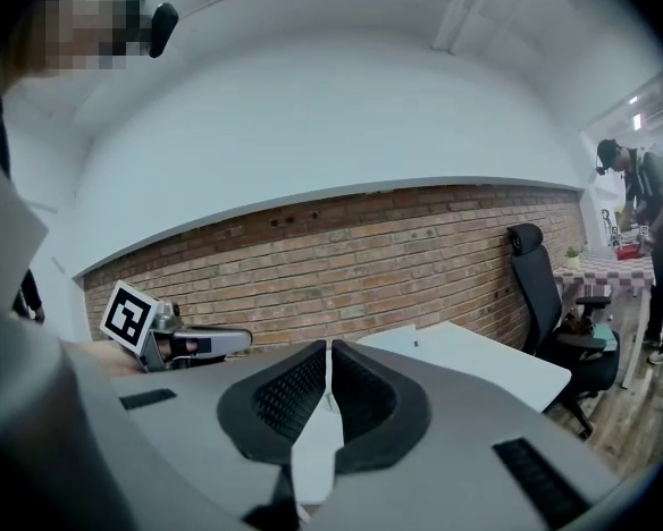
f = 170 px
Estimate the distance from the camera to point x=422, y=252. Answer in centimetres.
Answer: 75.7 cm
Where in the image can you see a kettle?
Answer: not in this picture
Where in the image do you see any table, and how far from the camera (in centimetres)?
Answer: x=479, y=360, 39.8 cm
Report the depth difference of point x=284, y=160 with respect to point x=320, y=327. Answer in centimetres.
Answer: -11.5 cm
